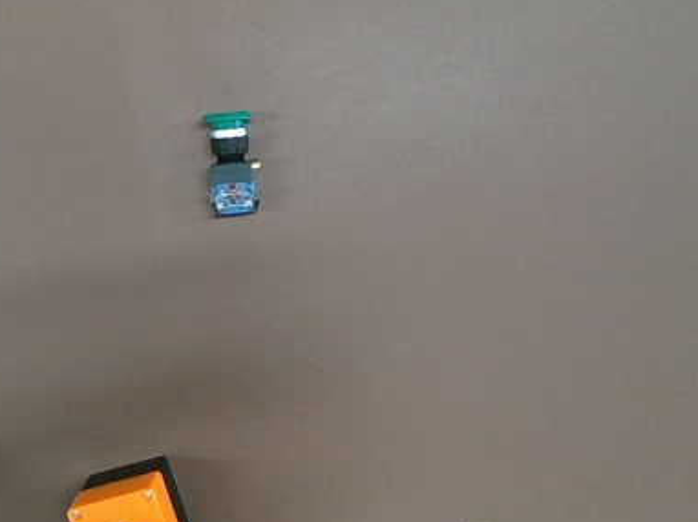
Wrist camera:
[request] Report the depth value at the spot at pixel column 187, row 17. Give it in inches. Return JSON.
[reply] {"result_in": 21.4}
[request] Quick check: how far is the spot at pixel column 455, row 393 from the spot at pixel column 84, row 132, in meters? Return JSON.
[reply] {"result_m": 0.373}
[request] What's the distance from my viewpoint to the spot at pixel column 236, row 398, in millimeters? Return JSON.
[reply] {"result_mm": 592}
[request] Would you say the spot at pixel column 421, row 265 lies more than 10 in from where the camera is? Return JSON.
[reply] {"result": true}
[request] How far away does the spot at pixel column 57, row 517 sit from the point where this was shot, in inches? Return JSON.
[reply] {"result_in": 23.4}
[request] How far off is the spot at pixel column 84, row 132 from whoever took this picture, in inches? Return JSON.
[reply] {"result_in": 21.7}
